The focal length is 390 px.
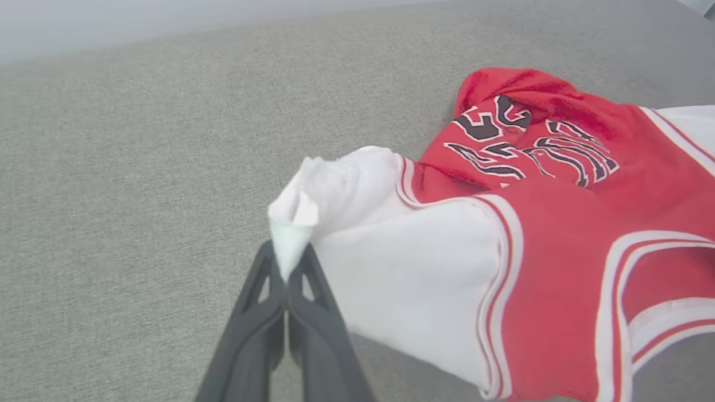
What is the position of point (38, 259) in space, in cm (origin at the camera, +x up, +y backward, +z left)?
(-4.0, -23.8, 22.0)

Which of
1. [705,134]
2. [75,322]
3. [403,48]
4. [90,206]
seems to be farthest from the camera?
[403,48]

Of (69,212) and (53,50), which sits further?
(53,50)

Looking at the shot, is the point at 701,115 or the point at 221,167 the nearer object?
the point at 221,167

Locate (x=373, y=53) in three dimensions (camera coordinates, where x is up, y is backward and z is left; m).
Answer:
(0.153, -0.420, -0.016)

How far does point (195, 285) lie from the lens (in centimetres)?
24.6

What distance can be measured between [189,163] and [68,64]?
0.21 metres

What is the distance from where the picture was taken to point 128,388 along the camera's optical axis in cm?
20.8

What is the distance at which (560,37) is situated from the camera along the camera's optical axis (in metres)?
0.49

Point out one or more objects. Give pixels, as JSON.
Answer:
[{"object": "garment", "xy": [550, 283]}]

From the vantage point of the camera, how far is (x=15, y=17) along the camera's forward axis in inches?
18.57

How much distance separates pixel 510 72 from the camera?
0.35 meters

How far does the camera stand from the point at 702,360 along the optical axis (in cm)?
29.0

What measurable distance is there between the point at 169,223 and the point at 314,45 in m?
0.25

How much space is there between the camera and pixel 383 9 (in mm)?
500

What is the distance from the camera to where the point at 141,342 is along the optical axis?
22.1 centimetres

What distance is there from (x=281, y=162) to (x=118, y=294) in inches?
6.06

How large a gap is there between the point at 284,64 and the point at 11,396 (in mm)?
347
